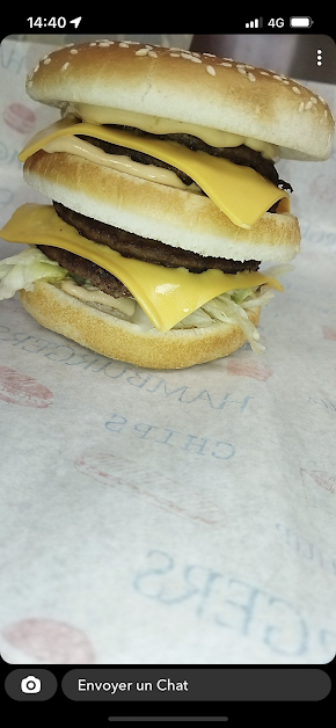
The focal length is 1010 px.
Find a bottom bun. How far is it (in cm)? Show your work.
Location: (130, 334)
Endpoints: (21, 301), (234, 350)
Size in the image = √((234 - 21)² + (350 - 301)²) = 219 px
Physical size ≈ 8.6 cm
Distance = focal length × physical size / size in the image = 1010 × 8.6 / 219 = 39.7 cm
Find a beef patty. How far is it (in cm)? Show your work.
Location: (128, 250)
Endpoints: (37, 246), (255, 269)
Size in the image = √((255 - 37)² + (269 - 246)²) = 219 px
Physical size ≈ 8.3 cm
Distance = focal length × physical size / size in the image = 1010 × 8.3 / 219 = 38.3 cm
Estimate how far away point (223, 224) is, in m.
0.371
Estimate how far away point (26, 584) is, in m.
0.283
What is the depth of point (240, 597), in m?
0.288
